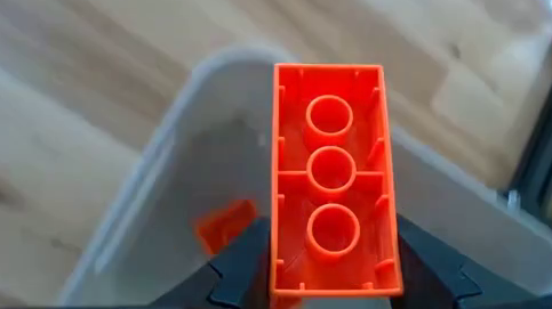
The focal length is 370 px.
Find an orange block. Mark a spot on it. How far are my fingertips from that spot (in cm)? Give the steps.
Where the fingertips would meet: pixel (326, 232), depth ≈ 10.9 cm
Orange block: pixel (335, 259), depth ≈ 9.0 cm
Ahead = object depth − fingertip depth = 9.0 − 10.9 = -1.9 cm
Right of the fingertips ≈ 0.0 cm
Down from the fingertips ≈ 0.3 cm
Distance = √(ahead² + right² + down²) = √((-1.9)² + 0.0² + 0.3²) = 1.9 cm
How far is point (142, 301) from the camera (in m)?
0.195
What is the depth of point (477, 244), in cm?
22.2
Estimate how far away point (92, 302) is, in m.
0.188
